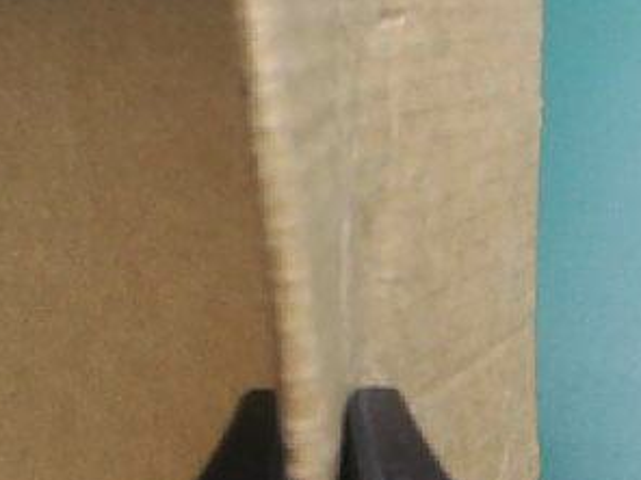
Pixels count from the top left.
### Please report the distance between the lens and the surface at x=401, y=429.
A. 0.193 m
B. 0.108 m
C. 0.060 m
B

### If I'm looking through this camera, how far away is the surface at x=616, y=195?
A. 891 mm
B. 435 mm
B

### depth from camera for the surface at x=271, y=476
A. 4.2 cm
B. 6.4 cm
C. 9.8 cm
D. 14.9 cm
C

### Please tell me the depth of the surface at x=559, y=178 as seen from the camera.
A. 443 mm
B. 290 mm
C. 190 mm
A

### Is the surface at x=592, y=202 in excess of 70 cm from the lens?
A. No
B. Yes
A

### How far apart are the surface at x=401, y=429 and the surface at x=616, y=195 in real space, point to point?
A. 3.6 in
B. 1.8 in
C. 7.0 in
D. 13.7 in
D

